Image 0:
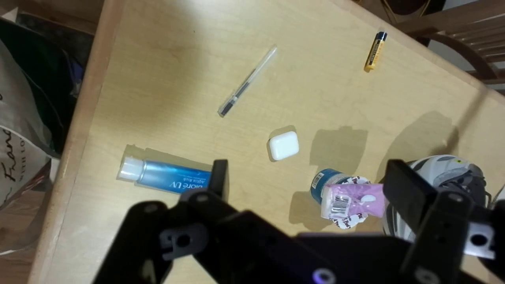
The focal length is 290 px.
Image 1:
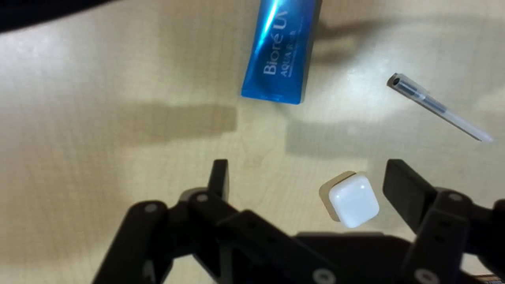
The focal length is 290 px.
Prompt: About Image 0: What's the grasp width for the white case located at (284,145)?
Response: approx. 55 mm

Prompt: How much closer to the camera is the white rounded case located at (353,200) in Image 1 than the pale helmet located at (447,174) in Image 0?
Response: 235 mm

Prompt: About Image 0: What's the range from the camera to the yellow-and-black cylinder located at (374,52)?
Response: approx. 530 mm

